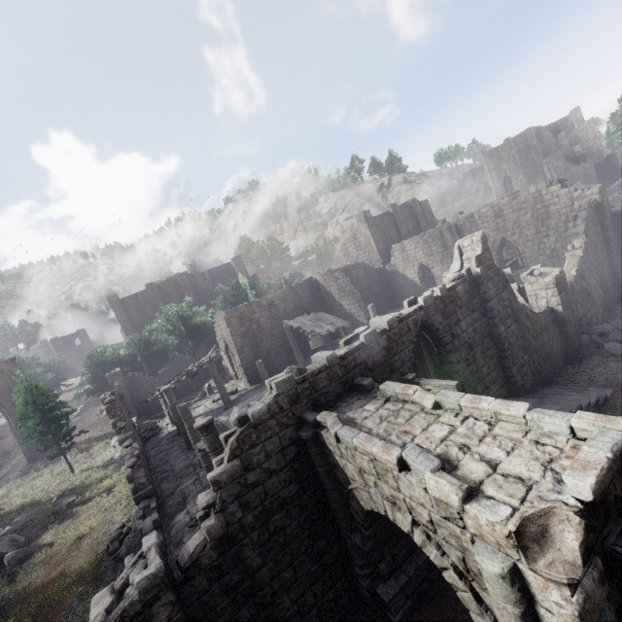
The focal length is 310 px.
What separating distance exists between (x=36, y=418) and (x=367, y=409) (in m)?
26.1

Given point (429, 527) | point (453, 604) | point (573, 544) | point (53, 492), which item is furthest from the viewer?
point (53, 492)

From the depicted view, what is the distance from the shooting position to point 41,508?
1802cm

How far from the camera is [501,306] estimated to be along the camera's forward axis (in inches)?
499

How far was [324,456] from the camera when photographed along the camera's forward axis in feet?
24.6

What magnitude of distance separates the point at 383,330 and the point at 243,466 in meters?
5.35

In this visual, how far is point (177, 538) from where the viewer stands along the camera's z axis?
11.1m

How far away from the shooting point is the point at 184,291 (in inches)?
1816

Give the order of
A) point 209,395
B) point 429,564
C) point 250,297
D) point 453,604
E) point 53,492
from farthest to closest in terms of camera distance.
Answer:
point 250,297
point 209,395
point 53,492
point 429,564
point 453,604

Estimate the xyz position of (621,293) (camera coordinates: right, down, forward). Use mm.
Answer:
(20624, -1194, 20656)

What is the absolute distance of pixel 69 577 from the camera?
12.2 metres

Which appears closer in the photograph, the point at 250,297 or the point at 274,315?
the point at 274,315

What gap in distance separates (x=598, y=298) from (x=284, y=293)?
22.9 metres

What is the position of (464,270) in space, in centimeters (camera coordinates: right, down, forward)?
(597, -157, 1212)

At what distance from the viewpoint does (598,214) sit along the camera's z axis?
66.1 ft

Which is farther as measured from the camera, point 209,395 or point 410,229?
point 410,229

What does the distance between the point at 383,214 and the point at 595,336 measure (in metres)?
26.9

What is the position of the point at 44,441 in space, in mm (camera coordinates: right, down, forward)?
(-18765, 9194, 21875)

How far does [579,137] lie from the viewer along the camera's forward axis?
6744cm

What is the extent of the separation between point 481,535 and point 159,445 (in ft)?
72.9

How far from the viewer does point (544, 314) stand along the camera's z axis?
14.9 metres

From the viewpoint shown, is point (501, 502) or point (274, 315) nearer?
point (501, 502)

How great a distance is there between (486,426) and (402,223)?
37924 mm
